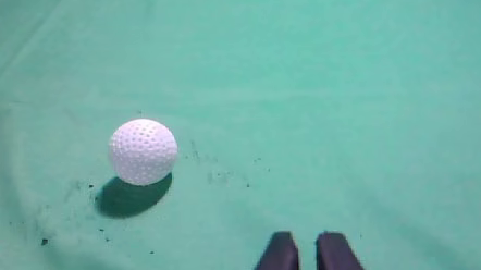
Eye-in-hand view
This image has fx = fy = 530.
Q1. In the direction the gripper is pointing, how far off is the ball located at column 142, row 149?
[A] 175 millimetres [B] 77 millimetres [C] 116 millimetres
A1. [A] 175 millimetres

Q2. sideways offset the ball located at column 142, row 149 vs gripper
[A] 89 millimetres to the right [B] 89 millimetres to the left
A2. [B] 89 millimetres to the left

